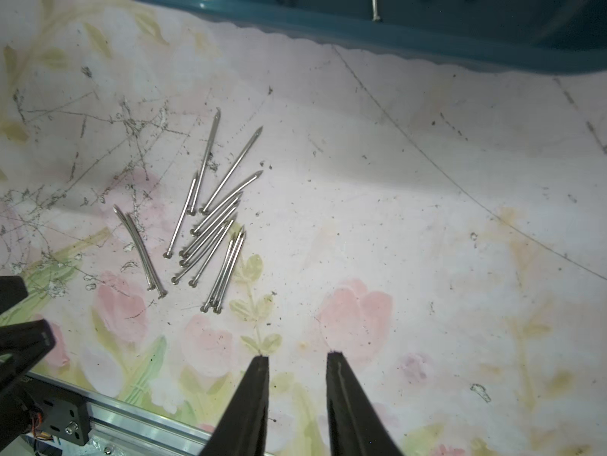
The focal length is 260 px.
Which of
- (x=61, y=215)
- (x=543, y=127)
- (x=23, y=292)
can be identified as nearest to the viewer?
(x=543, y=127)

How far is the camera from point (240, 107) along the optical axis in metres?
0.166

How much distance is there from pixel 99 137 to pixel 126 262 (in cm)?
10.0

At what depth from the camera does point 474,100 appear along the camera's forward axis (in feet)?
0.464

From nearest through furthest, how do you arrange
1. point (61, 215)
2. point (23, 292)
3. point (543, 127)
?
point (543, 127) → point (23, 292) → point (61, 215)

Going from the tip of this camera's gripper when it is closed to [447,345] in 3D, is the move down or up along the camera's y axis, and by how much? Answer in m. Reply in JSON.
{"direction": "down", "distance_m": 0.030}

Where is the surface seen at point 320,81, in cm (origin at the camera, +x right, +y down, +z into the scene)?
(1.0, -8.2, 15.3)

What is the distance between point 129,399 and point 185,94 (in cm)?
31.3

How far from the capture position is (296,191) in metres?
0.176

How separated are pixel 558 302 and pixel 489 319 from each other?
0.038 metres

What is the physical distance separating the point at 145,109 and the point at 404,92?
0.574 ft

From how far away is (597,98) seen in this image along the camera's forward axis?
132mm

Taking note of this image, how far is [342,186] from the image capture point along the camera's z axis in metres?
0.169

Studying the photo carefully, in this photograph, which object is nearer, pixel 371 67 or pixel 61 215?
pixel 371 67

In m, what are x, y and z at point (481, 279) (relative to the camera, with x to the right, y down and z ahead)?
(0.115, 0.031, 0.170)

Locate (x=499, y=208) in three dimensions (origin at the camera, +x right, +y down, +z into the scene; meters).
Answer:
(0.116, -0.011, 0.155)

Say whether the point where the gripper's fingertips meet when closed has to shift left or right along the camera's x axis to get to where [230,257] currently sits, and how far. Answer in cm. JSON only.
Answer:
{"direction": "left", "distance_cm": 5.6}

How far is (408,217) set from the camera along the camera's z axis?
16.7cm

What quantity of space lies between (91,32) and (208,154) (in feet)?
0.369

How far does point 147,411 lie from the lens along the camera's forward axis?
286mm

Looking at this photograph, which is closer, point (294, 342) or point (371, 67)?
point (371, 67)

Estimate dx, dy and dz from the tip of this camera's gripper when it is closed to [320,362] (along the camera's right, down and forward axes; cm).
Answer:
(1.6, 5.6, 12.0)

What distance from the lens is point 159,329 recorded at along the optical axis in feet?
0.798

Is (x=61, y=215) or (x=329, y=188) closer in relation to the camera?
(x=329, y=188)

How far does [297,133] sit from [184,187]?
0.096m

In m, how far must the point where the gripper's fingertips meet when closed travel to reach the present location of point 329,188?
0.107

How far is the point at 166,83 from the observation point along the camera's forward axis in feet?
0.560
